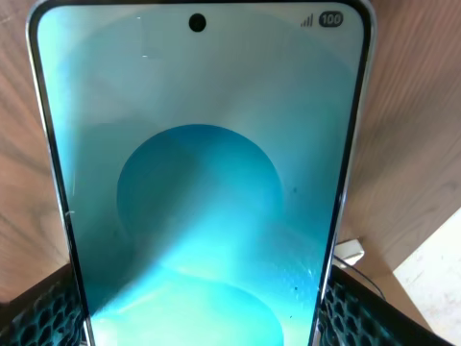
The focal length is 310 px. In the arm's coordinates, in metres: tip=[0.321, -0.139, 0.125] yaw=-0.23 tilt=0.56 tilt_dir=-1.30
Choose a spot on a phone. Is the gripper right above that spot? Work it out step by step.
Phone: at (199, 92)
Going straight down, the gripper lands at: (193, 283)
Error right in the image ≈ 0.008 m
Error up in the image ≈ 0.052 m
Image right, in the arm's axes = (cos(yaw), sin(yaw)) = (cos(-0.23), sin(-0.23)) = (0.974, -0.228)
Image up, in the arm's axes = (-sin(yaw), cos(yaw)) = (0.228, 0.974)
Move = error right × image right + error up × image up = 0.008 × (0.974, -0.228) + 0.052 × (0.228, 0.974) = (0.020, 0.049) m
Goal = tip + move = (0.321, -0.139) + (0.020, 0.049) = (0.341, -0.090) m
Length of the move = √(0.020² + 0.049²) = 0.053 m
Lined up (within 0.02 m)? 0.053 ≥ 0.02, so no
